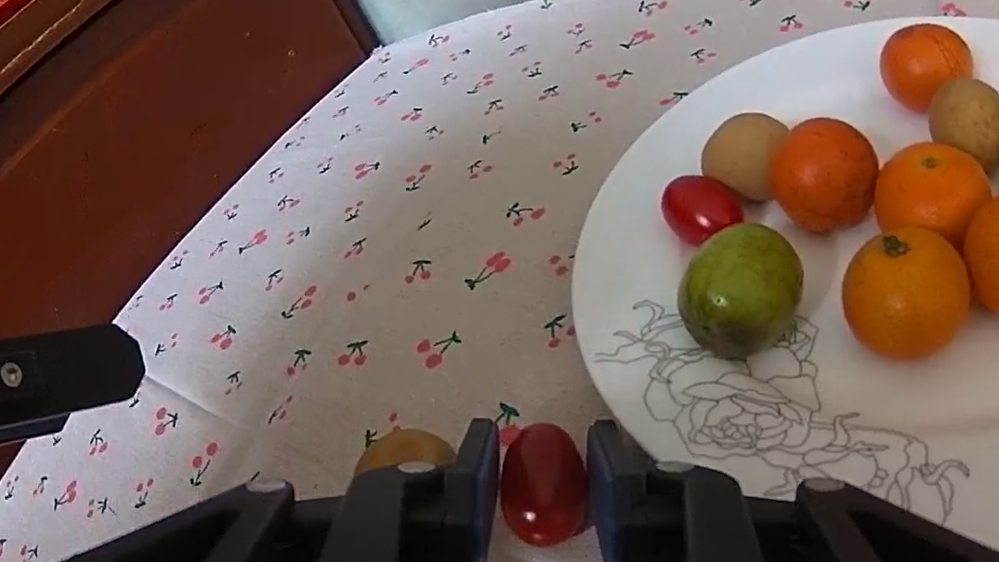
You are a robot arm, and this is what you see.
Does the width of the green fruit near [743, 281] exceed 0.056m? Answer: no
Compute the depth of the green fruit near [743, 281] in camera coordinates. Use metres. Round it. Answer: In this image, the depth of the green fruit near [743, 281] is roughly 0.15m.
For this image, determine the depth of the small red tomato near [697, 205]. Use metres. Round it. Answer: The small red tomato near [697, 205] lies at roughly 0.19m from the camera.
